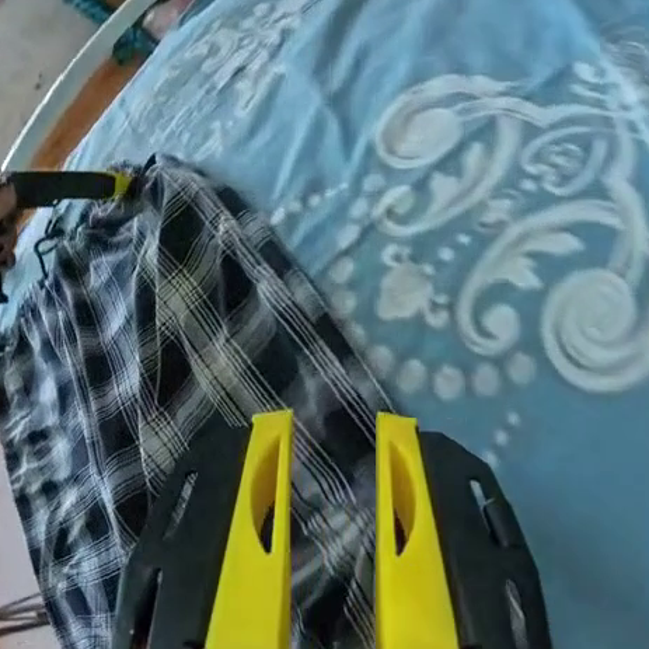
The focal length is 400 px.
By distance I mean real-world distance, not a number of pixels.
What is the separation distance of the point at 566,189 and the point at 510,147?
0.038 m

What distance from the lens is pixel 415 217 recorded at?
0.672 feet

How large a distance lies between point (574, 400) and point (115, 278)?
338 mm

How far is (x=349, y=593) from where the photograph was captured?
0.157 meters

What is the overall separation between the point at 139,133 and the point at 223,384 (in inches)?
13.14

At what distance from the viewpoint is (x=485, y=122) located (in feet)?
0.659

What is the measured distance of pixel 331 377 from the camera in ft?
0.631

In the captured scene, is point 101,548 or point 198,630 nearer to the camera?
point 198,630

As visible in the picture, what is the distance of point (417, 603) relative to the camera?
0.056 m

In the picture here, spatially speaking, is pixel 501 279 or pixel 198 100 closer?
pixel 501 279

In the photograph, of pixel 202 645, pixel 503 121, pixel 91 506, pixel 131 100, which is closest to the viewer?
pixel 202 645

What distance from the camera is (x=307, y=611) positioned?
16.2 cm

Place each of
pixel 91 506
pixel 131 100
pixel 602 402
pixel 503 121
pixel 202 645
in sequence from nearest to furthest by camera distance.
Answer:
pixel 202 645, pixel 602 402, pixel 503 121, pixel 91 506, pixel 131 100

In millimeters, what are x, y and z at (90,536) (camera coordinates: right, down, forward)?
(-205, 167, 268)

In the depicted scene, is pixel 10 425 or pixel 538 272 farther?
pixel 10 425

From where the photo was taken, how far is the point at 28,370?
1.194ft

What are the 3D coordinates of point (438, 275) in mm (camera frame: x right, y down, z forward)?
(54, -25, 190)

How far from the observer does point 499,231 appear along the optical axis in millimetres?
181

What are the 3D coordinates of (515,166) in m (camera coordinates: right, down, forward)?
(0.094, -0.086, 0.186)

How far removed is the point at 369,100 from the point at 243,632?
28.1 cm

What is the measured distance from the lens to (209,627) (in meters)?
0.052

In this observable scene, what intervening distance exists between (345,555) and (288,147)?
0.839 feet

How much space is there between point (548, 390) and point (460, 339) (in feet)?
0.150
